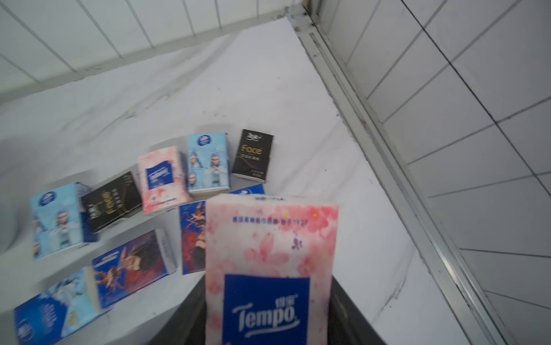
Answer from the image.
The sideways and vertical offset from the gripper's axis to the pink packet at (270, 236) is 0.0 centimetres right and 3.9 centimetres up.
The black Face packet at (251, 162) lies roughly 17.9 centimetres from the fingertips.
